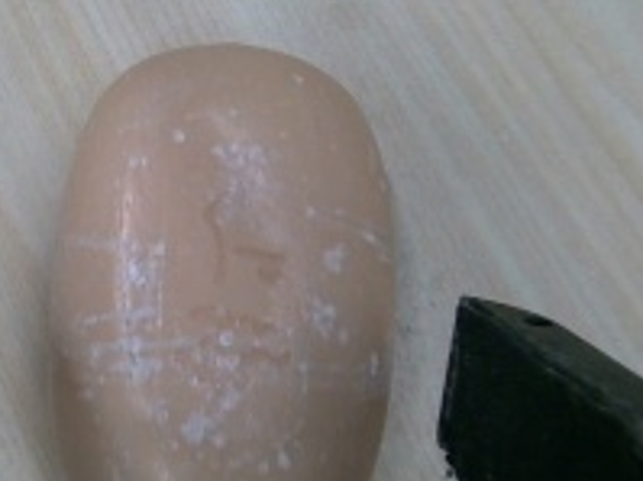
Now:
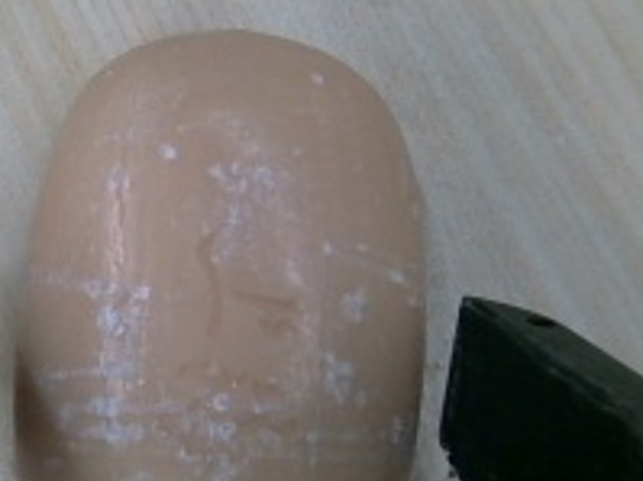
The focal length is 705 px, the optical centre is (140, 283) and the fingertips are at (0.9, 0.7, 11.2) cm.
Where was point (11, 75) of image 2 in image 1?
[39, 87]
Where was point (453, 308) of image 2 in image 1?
[431, 289]
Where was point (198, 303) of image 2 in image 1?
[205, 257]
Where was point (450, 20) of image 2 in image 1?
[408, 41]
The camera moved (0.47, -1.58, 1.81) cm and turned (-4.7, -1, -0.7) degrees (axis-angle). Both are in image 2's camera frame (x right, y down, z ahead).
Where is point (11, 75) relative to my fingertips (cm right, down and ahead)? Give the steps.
In image 1: (39, 87)
Lens distortion: small
Without the rotation = (39, 87) rotated by (4.7, 1, 0.7) degrees = (52, 22)
Shift in y = 22 - 75 = -53 px
Pixels from centre = 22 - 283 = -261 px
Depth = (focal length * move down - pixels from centre * move ahead) / shift = (705 * (-1.58) - (-261) * 1.81) / (-53) = (-1113.9 - (-472.41)) / (-53) = -641.49 / (-53) = 12.1 cm
Right of the camera = (x - centre x) * depth / focal length = (11 - 140) * 12.1 / 705 = -2.2 cm
Down from the camera = (y - centre y) * depth / focal length = (75 - 283) * 12.1 / 705 = -3.6 cm
Offset = (right, down, depth) - fingertips = (-2.2, -3.6, 12.1) - (0.9, 0.7, 11.2) = (-3.1, -4.3, 0.9) cm
If I closed now, would that point be between the fingertips? no
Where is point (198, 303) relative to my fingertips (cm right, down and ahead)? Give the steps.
In image 1: (205, 257)
Lens distortion: small
Without the rotation = (205, 257) rotated by (4.7, 1, 0.7) degrees = (219, 200)
Shift in y = 200 - 303 = -103 px
Pixels from centre = 200 - 283 = -83 px
Depth = (focal length * move down - pixels from centre * move ahead) / shift = (705 * (-1.58) - (-83) * 1.81) / (-103) = (-1113.9 - (-150.23)) / (-103) = -963.67 / (-103) = 9.4 cm
Right of the camera = (x - centre x) * depth / focal length = (198 - 140) * 9.4 / 705 = 0.8 cm
Down from the camera = (y - centre y) * depth / focal length = (303 - 283) * 9.4 / 705 = 0.3 cm
Offset = (right, down, depth) - fingertips = (0.8, 0.3, 9.4) - (0.9, 0.7, 11.2) = (-0.1, -0.4, -1.8) cm
If I closed now, would that point be between the fingertips? yes
